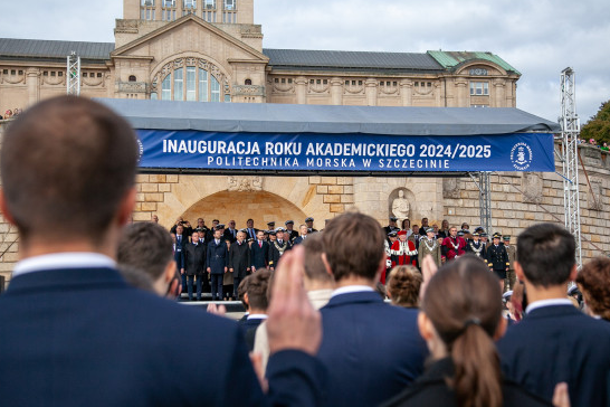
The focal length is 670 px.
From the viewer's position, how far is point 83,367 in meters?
1.35

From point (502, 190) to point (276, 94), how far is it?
14698 mm

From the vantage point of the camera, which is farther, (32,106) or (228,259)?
(228,259)

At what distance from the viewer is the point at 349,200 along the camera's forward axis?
79.9 feet

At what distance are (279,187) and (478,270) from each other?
72.5 feet

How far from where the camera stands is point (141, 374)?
4.41 ft

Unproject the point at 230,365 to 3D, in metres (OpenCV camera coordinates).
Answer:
(-0.15, 0.33, 1.37)

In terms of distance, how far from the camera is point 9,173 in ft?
4.79

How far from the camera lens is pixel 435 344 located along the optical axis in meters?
2.18

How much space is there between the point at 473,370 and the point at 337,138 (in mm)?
12593

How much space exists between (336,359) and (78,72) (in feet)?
44.9

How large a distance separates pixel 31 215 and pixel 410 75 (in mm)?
37066

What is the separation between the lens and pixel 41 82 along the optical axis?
3447cm

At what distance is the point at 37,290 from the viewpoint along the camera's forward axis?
146 centimetres

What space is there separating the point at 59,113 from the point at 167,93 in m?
32.0

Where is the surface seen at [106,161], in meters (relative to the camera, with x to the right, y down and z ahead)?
(-0.43, -0.09, 1.46)

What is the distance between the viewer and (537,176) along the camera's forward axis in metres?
25.6

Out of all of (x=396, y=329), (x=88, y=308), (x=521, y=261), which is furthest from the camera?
(x=521, y=261)

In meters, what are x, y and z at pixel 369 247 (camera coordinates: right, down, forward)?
(0.28, 0.19, 2.89)

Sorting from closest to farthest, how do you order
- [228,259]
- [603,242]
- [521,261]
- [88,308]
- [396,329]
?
[88,308] < [396,329] < [521,261] < [228,259] < [603,242]

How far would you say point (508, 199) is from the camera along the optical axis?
25172mm

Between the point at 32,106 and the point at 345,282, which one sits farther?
the point at 345,282
